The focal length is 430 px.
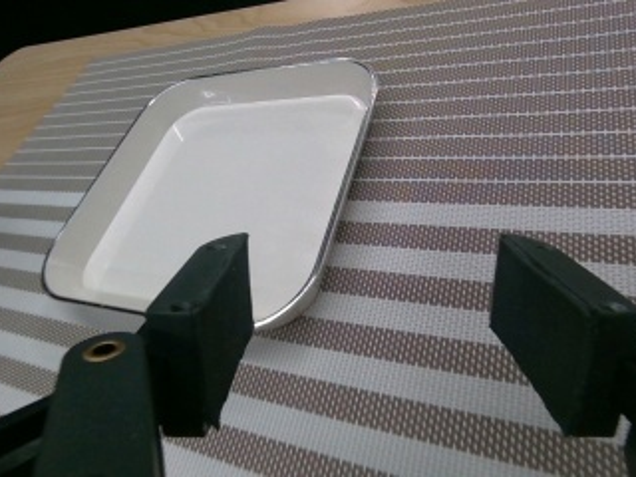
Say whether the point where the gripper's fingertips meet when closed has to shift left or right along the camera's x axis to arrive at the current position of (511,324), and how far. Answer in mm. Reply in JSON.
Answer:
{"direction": "right", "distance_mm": 30}

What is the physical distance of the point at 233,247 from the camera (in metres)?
0.10

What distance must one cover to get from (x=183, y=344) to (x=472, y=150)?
0.15 m

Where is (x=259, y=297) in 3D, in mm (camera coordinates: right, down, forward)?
(-24, 25, 183)

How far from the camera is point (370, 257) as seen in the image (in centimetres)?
17.4

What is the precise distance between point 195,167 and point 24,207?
0.442 ft

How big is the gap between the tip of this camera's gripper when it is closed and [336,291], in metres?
0.06

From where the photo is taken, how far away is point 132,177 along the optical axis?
26.2 cm

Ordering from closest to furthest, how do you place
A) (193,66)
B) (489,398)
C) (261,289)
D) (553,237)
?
(489,398), (553,237), (261,289), (193,66)

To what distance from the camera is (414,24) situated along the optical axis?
0.25m

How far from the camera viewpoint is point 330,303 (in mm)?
169

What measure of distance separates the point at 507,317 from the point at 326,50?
22.1cm

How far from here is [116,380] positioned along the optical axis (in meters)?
0.06

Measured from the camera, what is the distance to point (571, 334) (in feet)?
0.24

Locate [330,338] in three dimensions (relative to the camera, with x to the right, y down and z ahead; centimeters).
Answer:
(0.5, 3.7, 16.1)

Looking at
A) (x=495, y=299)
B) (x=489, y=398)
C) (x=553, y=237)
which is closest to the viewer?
(x=495, y=299)

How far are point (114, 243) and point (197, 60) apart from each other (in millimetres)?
160

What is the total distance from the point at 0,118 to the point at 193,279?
42.2 centimetres

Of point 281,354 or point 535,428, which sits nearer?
point 535,428

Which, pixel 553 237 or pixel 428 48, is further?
pixel 428 48

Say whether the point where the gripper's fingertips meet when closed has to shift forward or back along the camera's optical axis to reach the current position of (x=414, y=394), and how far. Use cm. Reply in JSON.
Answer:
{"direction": "forward", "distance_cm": 2.7}

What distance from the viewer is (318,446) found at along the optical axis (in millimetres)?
141

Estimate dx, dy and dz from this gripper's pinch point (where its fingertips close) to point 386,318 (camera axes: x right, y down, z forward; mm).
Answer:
(11, 23, 45)

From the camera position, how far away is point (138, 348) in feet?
0.23

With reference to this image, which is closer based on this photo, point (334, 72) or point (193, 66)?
point (334, 72)

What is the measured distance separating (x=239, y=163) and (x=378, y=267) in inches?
4.22

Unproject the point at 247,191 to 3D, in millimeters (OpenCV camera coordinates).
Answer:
(-36, -24, 222)
